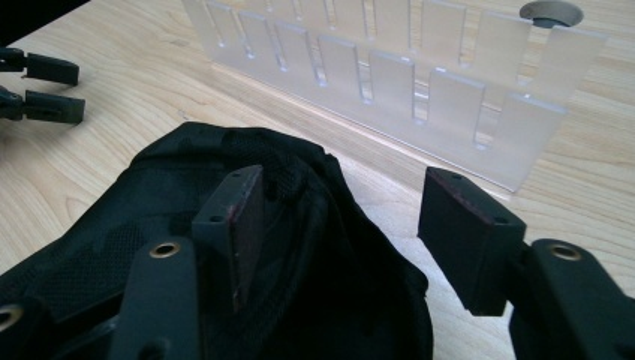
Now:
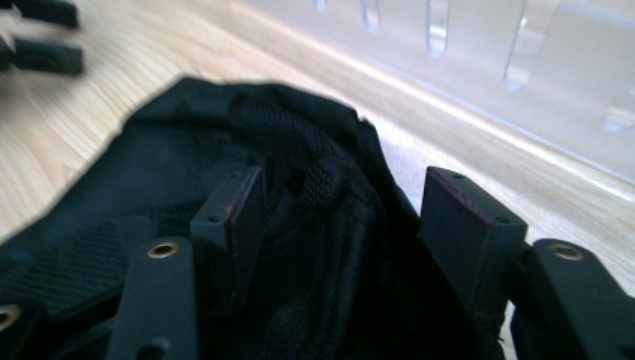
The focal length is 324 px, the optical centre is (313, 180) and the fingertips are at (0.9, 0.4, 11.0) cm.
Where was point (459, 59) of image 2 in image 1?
[383, 103]
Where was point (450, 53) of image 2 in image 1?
[376, 99]
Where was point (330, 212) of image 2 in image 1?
[295, 202]
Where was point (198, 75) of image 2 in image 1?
[188, 120]
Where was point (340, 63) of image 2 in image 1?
[301, 109]
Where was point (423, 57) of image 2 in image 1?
[359, 103]
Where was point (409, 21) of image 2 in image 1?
[346, 77]
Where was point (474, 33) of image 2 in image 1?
[388, 85]
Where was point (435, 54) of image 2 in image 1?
[367, 101]
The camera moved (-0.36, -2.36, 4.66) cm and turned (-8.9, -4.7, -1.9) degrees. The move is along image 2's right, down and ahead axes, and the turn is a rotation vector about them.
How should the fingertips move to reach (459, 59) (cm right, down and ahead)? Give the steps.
Match in image 1: (383, 103)
Lens distortion: small
Corrected for the turn = (383, 103) rotated by (8.9, 4.7, 1.9) degrees = (419, 48)
Disparity in x = 419 - 459 = -40 px
Pixels from centre = 419 - 313 = 106 px
Depth = (focal length · move right - pixels from centre · move ahead) / disparity = (324 · (-0.36) - 106 · 4.66) / (-40) = (-116.64 - 493.96) / (-40) = -610.6 / (-40) = 15.3 cm
Right of the camera = (x - centre x) · depth / focal length = (459 - 313) · 15.3 / 324 = 6.9 cm
Down from the camera = (y - centre y) · depth / focal length = (59 - 180) · 15.3 / 324 = -5.7 cm
From the fingertips = (right, down, depth) - fingertips = (6.9, -5.7, 15.3) - (0.9, 0.4, 11.0) = (6.0, -6.1, 4.3) cm
Is that point where the fingertips would close? no
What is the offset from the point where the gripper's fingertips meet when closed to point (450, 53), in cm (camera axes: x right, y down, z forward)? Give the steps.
Match in image 1: (376, 99)
Lens distortion: small
Corrected for the turn = (376, 99) rotated by (8.9, 4.7, 1.9) degrees = (412, 43)
Disparity in x = 412 - 450 = -38 px
Pixels from centre = 412 - 313 = 99 px
Depth = (focal length · move right - pixels from centre · move ahead) / disparity = (324 · (-0.36) - 99 · 4.66) / (-38) = (-116.64 - 461.34) / (-38) = -577.98 / (-38) = 15.2 cm
Right of the camera = (x - centre x) · depth / focal length = (450 - 313) · 15.2 / 324 = 6.4 cm
Down from the camera = (y - centre y) · depth / focal length = (53 - 180) · 15.2 / 324 = -6.0 cm
From the fingertips = (right, down, depth) - fingertips = (6.4, -6.0, 15.2) - (0.9, 0.4, 11.0) = (5.5, -6.4, 4.2) cm
Is that point where the fingertips would close? no
